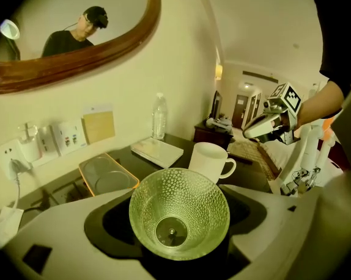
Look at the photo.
> distance camera the spot at pixel (134, 72)
(in mm) A rough figure will do.
308 millimetres.
> distance camera the spot at pixel (165, 189)
(in mm) A rough figure will do.
104 millimetres.
> distance camera the spot at pixel (249, 92)
(in mm) A rough figure will do.
2923 millimetres.
> distance camera the spot at pixel (201, 178)
(in mm) A rough figure will do.
101 millimetres.
